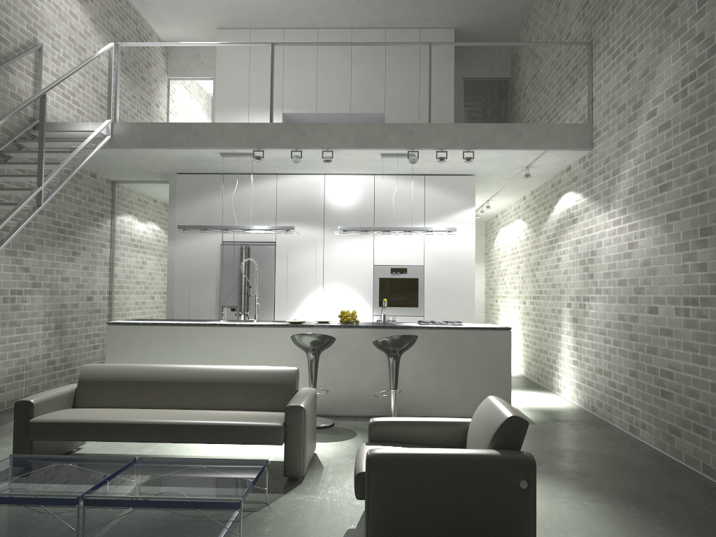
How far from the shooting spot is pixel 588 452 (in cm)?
527

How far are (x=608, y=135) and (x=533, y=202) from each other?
3.24 metres

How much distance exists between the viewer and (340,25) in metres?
10.8

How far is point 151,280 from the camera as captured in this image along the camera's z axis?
937 cm

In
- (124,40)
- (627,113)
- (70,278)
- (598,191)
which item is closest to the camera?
(627,113)

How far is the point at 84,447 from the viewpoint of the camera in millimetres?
5203

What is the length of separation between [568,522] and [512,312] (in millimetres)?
7845

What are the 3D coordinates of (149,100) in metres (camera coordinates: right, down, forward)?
(-3.67, -2.96, 10.91)

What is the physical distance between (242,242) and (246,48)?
4142 mm

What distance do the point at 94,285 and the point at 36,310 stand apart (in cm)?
153

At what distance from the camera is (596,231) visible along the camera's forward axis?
6923 mm

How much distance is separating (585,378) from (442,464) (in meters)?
4.79

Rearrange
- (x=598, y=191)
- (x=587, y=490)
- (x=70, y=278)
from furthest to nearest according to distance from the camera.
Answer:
(x=70, y=278) → (x=598, y=191) → (x=587, y=490)

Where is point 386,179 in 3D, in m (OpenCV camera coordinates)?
(0.40, -1.25, 8.66)

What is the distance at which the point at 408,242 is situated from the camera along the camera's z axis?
8.61 metres

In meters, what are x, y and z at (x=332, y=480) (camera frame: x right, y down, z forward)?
(-0.18, 1.50, 4.38)

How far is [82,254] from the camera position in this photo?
8.51 m

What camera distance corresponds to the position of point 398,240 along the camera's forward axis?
8614 mm

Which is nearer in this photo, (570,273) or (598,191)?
(598,191)

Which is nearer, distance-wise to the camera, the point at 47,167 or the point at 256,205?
the point at 47,167

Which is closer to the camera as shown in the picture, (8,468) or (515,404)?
(8,468)

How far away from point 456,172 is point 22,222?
534 cm

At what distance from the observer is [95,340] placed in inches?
352
